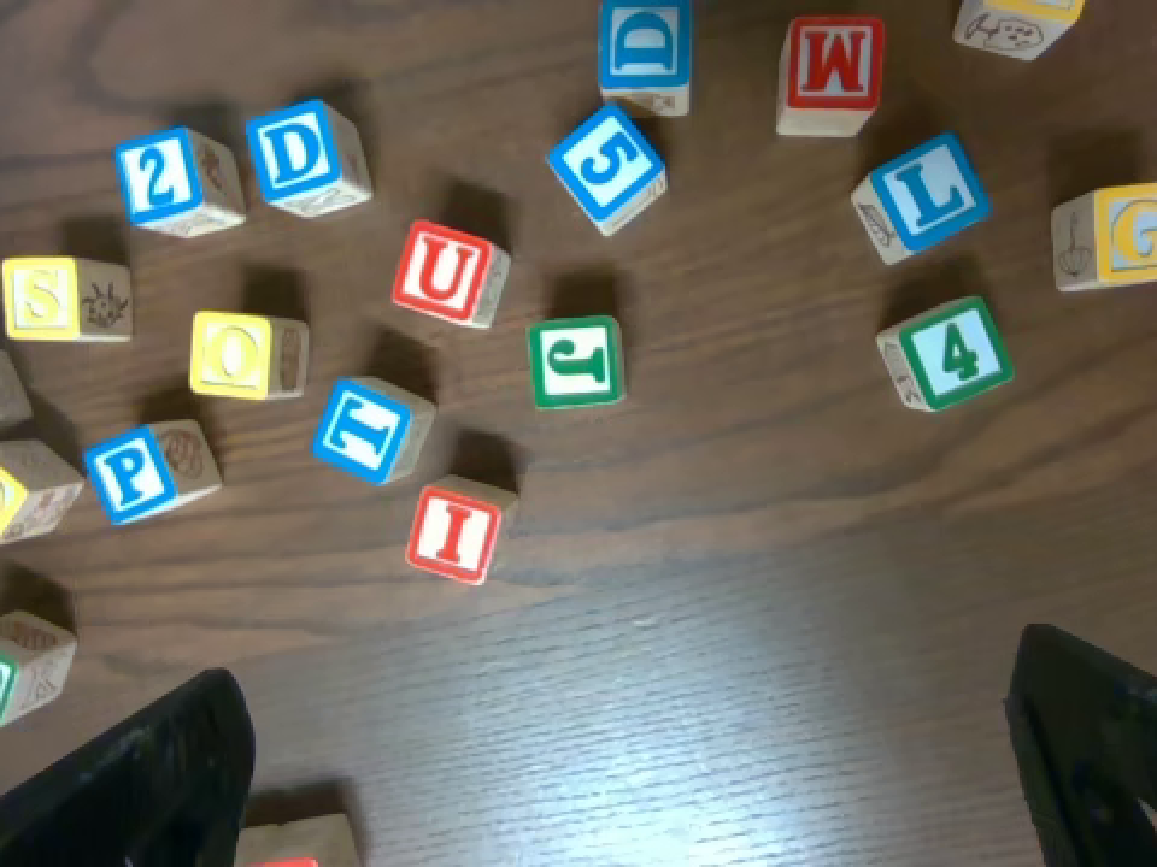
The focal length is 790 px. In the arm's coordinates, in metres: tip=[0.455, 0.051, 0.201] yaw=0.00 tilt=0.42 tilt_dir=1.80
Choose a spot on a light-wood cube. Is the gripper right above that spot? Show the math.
Light-wood cube: pixel (10, 653)
Spot straight below the gripper: (660, 510)
Error right in the image: about -0.251 m
Error up in the image: about -0.059 m
Image right, in the arm's axes = (cos(yaw), sin(yaw)) = (cos(0.00), sin(0.00)) = (1.000, 0.000)
Image up, in the arm's axes = (-sin(yaw), cos(yaw)) = (0.000, 1.000)
Move = error right * image right + error up * image up = -0.251 * (1.000, 0.000) + (-0.059) * (0.000, 1.000) = (-0.251, -0.059) m
Target = tip + move = (0.455, 0.051) + (-0.251, -0.059) = (0.204, -0.008) m
Distance to move = sqrt((-0.251)^2 + (-0.059)^2) = 0.258 m
Lined up (within 0.02 m)? 0.258 >= 0.02, so no
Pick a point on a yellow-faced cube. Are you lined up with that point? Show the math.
Yellow-faced cube: pixel (68, 302)
Spot straight below the gripper: (660, 510)
Error right in the image: about -0.217 m
Error up in the image: about 0.076 m
Image right, in the arm's axes = (cos(yaw), sin(yaw)) = (cos(0.00), sin(0.00)) = (1.000, 0.000)
Image up, in the arm's axes = (-sin(yaw), cos(yaw)) = (0.000, 1.000)
Move = error right * image right + error up * image up = -0.217 * (1.000, 0.000) + 0.076 * (0.000, 1.000) = (-0.217, 0.076) m
Target = tip + move = (0.455, 0.051) + (-0.217, 0.076) = (0.238, 0.127) m
Distance to move = sqrt((-0.217)^2 + 0.076^2) = 0.230 m
Lined up (within 0.02 m)? 0.230 >= 0.02, so no
